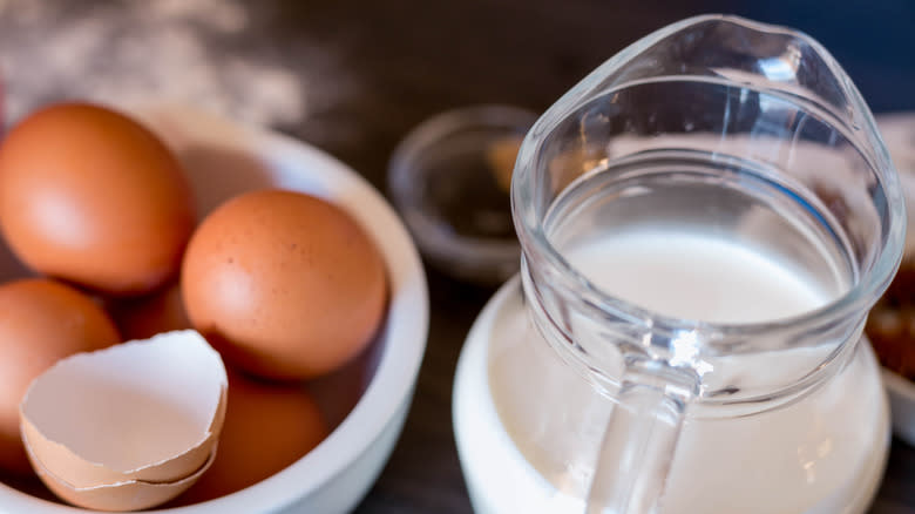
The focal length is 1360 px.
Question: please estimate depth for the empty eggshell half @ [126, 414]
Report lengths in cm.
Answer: 30.5 centimeters

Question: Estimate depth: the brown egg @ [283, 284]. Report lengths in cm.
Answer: 30.1 centimeters

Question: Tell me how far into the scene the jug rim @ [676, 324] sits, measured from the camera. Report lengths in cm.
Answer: 24.6 centimeters

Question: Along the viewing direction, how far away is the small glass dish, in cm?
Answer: 41.6 centimeters

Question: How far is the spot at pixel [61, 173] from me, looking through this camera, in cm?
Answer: 31.4 centimeters

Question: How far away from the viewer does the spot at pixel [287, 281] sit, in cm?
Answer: 30.2 centimeters

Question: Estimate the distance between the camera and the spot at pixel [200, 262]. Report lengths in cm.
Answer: 30.9 centimeters

